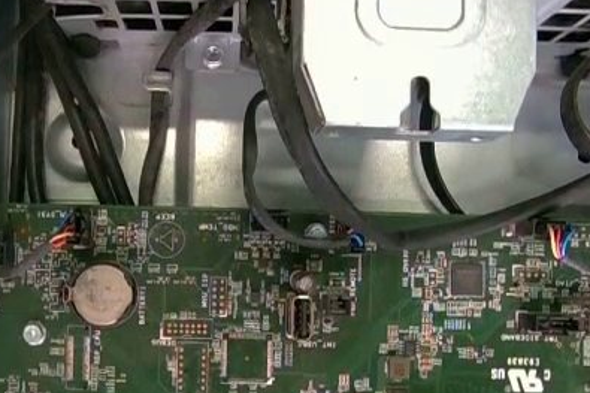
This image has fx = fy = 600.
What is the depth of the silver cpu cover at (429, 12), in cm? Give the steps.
True span ≈ 5.0 cm
Endpoints: (293, 11), (535, 13)
Apparent span = √((535 − 293)² + (13 − 11)²) = 242 px
Distance from the camera = focal length × true span / apparent span = 600 × 5.0 / 242 = 12.4 cm
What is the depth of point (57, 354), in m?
0.201
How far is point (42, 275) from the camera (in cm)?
20.1
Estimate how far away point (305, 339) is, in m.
0.200
